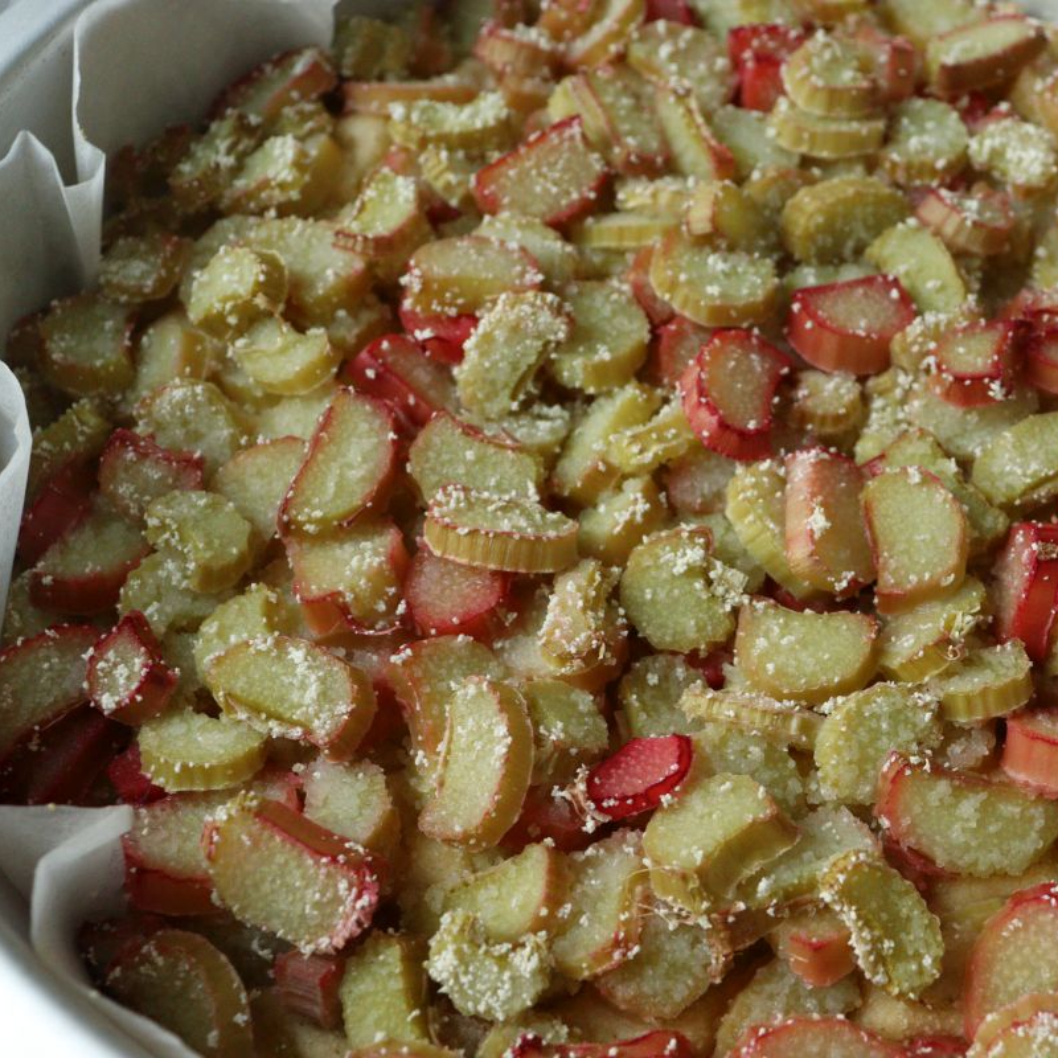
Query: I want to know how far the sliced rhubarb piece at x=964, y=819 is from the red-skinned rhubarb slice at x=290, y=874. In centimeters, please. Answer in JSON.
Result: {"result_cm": 9.5}
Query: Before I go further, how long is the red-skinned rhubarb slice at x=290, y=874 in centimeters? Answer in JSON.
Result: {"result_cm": 2.6}
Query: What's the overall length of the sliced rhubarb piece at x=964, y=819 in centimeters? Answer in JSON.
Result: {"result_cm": 2.6}
